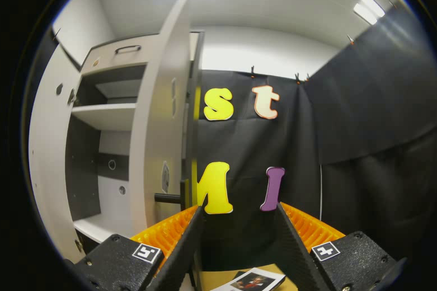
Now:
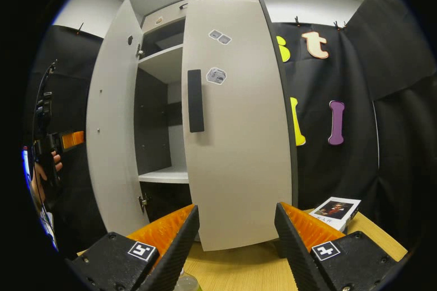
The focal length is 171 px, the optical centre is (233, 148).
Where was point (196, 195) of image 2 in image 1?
hidden
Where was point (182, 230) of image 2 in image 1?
on the gripper
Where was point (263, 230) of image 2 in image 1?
out of view
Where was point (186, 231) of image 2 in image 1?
on the gripper
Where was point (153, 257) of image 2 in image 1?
on the gripper
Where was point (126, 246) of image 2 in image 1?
on the gripper
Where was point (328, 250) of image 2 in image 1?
on the gripper
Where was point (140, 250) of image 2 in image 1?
on the gripper
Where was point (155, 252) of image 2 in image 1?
on the gripper
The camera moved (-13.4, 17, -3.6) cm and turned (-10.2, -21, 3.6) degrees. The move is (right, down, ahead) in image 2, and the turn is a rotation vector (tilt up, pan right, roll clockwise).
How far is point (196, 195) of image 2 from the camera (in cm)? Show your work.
Match in image 1: hidden, so can't triangulate
Depth ≈ 31.5 cm
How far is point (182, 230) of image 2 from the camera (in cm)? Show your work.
Match in image 1: it moves with the camera, so can't triangulate
Depth ≈ 10.1 cm
